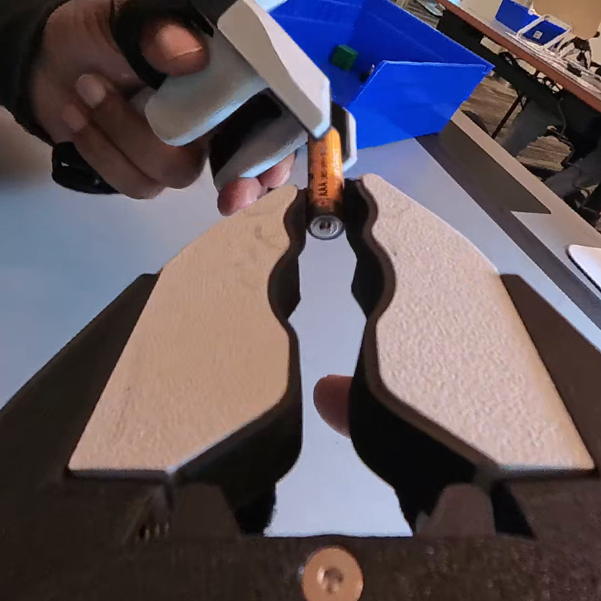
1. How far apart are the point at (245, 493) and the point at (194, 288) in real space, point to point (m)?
0.035 m
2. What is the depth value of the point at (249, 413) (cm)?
7.3 cm
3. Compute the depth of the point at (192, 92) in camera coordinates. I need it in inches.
6.7 in
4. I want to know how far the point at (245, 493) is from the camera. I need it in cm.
7.8 cm
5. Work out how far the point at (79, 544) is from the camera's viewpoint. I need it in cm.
6.3 cm
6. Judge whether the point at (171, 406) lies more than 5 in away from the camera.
no
